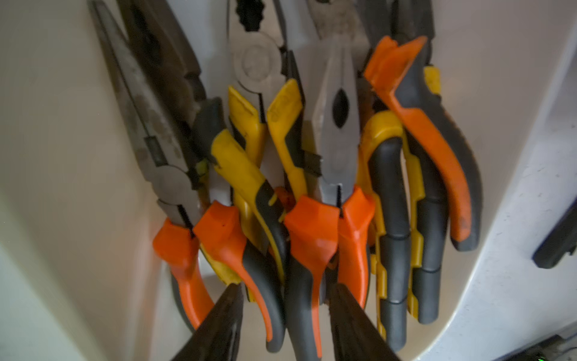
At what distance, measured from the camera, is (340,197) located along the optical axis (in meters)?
0.086

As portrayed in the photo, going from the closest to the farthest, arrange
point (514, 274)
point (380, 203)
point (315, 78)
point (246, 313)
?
point (315, 78) < point (380, 203) < point (246, 313) < point (514, 274)

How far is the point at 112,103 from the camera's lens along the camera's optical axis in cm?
7.5

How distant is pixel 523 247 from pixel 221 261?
377 millimetres

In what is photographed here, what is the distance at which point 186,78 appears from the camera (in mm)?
76

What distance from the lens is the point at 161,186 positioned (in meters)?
0.081

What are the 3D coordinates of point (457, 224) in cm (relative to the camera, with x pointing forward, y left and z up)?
(9.0, -7.6, -1.9)

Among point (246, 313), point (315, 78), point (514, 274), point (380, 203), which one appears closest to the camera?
point (315, 78)

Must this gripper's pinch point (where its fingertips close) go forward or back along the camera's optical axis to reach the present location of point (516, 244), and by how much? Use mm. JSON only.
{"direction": "forward", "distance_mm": 154}

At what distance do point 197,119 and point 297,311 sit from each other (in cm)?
9.2

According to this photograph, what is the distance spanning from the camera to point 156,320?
0.086m

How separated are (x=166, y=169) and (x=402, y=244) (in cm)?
11.3

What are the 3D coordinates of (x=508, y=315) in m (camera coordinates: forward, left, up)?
(0.334, -0.368, -0.212)

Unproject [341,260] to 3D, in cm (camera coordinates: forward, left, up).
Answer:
(10.1, -2.7, -3.8)

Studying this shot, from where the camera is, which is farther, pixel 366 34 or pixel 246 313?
pixel 246 313

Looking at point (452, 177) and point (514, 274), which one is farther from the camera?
point (514, 274)

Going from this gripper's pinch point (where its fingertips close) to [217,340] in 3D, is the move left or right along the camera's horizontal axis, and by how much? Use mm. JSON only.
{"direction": "left", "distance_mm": 22}

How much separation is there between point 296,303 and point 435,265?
7.5 cm

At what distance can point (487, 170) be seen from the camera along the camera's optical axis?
3.52 inches

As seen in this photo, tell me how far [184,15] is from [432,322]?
191 mm

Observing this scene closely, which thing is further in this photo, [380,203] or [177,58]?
[380,203]

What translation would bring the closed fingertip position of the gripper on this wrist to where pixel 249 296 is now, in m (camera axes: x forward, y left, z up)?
(0.021, 0.022, -0.013)

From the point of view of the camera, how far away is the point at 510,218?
223 mm

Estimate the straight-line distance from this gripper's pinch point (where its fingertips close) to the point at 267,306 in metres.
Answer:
0.014

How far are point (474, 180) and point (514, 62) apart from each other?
44 mm

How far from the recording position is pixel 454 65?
3.69 inches

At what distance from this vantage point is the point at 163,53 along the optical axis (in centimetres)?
7.4
